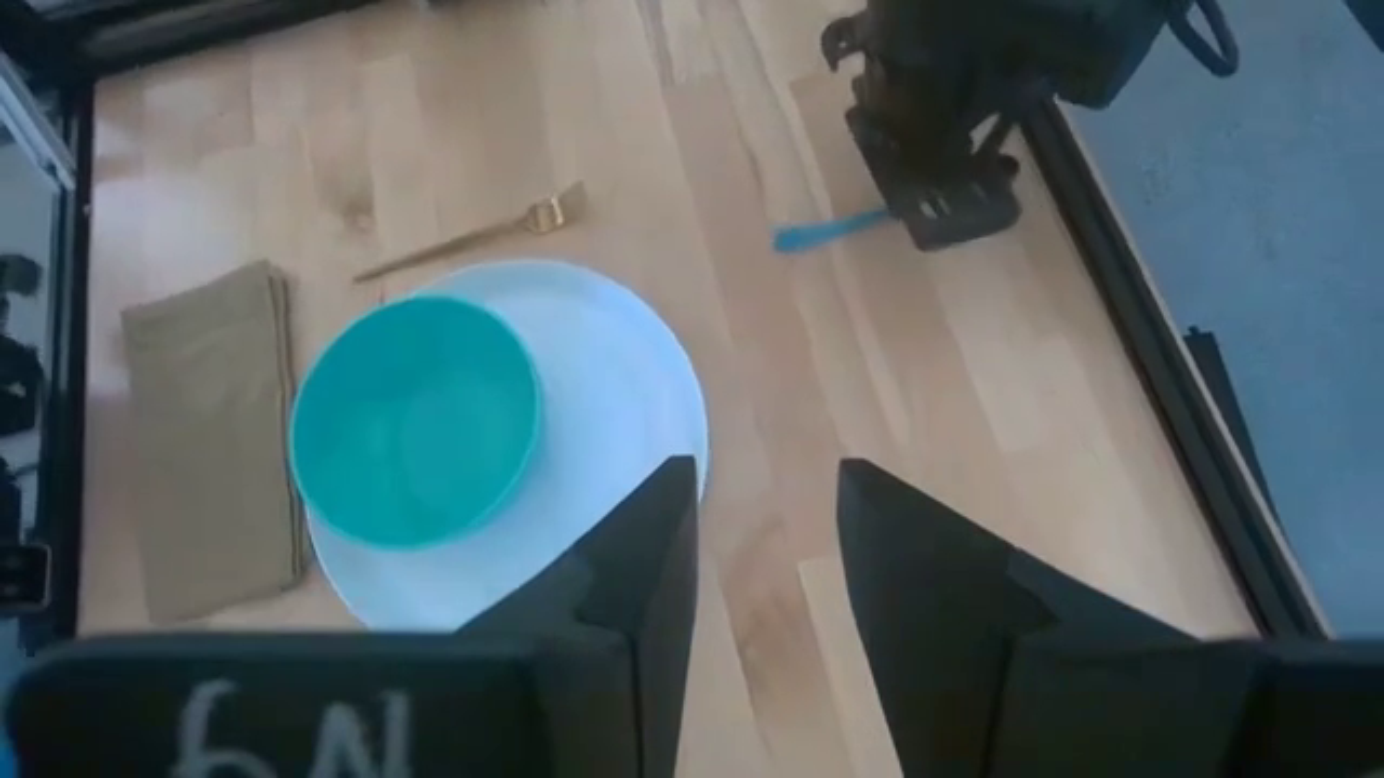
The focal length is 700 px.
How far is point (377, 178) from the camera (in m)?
0.548
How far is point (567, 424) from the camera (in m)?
0.466
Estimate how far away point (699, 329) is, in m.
0.483
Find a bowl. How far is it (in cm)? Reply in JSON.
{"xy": [420, 398], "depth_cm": 46.4}
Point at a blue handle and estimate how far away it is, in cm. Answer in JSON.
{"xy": [805, 236], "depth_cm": 49.5}
